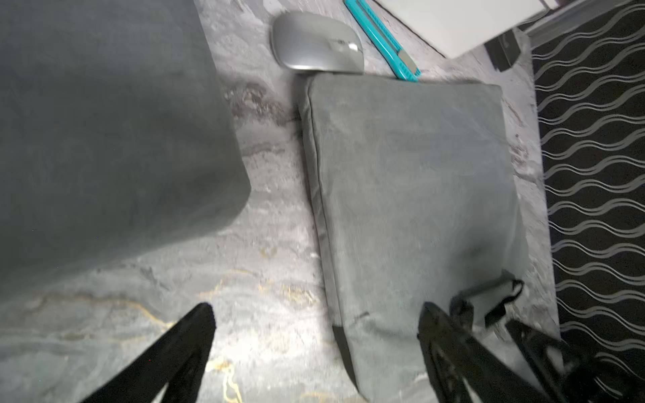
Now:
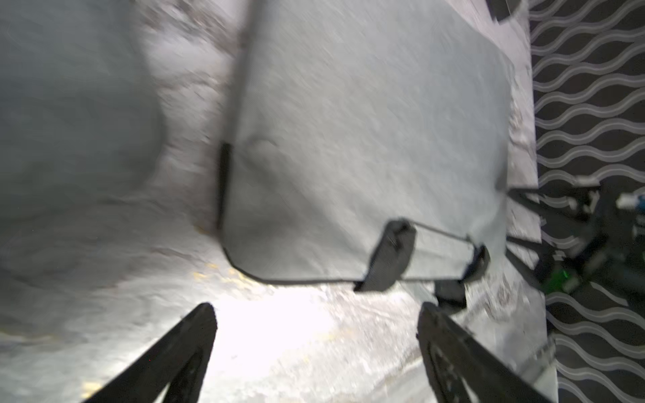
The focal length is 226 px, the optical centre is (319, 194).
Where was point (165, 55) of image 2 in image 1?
[245, 134]
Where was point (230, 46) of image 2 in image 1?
[284, 121]
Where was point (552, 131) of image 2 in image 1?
[559, 163]
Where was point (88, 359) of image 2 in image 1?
hidden
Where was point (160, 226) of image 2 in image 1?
[238, 252]
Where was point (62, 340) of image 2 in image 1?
hidden
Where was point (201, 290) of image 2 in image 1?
[263, 299]
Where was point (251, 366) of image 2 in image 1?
[295, 360]
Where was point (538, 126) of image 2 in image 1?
[545, 157]
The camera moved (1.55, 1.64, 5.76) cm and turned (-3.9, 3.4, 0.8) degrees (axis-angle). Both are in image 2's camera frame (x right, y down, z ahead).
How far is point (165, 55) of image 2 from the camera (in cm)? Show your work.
Match in image 1: (245, 134)
Lens distortion: small, but non-square pixels can throw off triangulation
Depth by eye ≈ 14.0 cm
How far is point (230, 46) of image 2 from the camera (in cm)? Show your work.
Match in image 1: (284, 121)
Lens distortion: small, but non-square pixels can throw off triangulation
Depth by eye ≈ 15.9 cm
